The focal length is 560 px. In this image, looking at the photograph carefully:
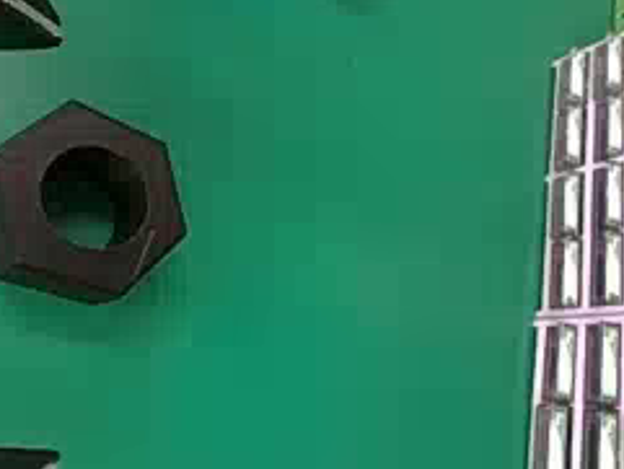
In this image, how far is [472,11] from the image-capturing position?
1.953 ft

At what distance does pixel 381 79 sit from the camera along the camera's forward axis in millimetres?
493

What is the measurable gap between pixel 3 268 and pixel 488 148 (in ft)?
1.52

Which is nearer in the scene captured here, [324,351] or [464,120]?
[324,351]

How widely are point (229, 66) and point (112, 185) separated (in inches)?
5.33

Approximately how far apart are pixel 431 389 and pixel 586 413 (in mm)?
151

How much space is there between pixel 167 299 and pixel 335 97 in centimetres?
21.7

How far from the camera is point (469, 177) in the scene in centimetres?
54.6

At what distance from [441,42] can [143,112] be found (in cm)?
32.8

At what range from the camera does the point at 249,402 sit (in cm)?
36.5

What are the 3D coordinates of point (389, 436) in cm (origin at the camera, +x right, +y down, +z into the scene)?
(6.1, 15.9, 43.3)

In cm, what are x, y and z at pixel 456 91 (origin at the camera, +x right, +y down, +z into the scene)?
(14.5, -14.2, 55.6)

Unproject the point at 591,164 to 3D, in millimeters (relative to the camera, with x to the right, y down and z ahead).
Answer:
(298, -74, 587)

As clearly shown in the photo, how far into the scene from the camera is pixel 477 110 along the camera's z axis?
1.876 feet

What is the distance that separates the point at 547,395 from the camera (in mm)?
527

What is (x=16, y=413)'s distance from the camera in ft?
0.93

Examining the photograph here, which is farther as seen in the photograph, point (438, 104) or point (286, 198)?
point (438, 104)

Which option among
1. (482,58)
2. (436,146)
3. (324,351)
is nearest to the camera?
(324,351)

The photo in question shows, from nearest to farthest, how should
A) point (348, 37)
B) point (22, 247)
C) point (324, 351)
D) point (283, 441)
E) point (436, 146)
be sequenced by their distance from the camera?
point (22, 247) < point (283, 441) < point (324, 351) < point (348, 37) < point (436, 146)

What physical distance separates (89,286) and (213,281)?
4.23 inches

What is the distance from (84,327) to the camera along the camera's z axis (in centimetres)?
31.0

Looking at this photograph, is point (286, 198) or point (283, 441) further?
point (286, 198)

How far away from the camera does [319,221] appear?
1.396 ft
